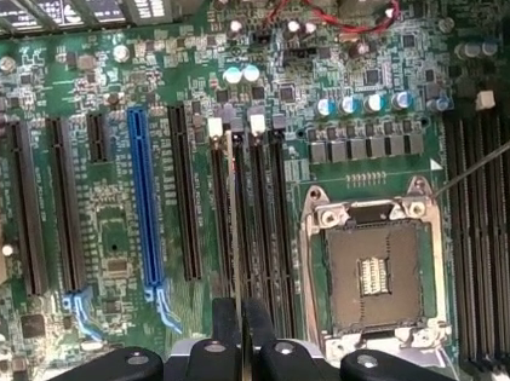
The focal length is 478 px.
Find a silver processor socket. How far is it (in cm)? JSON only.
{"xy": [375, 269], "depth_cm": 25.6}
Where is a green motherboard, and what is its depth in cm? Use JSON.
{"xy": [116, 77], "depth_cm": 24.9}
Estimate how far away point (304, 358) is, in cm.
10.6
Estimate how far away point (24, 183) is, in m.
0.242
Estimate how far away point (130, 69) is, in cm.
24.9
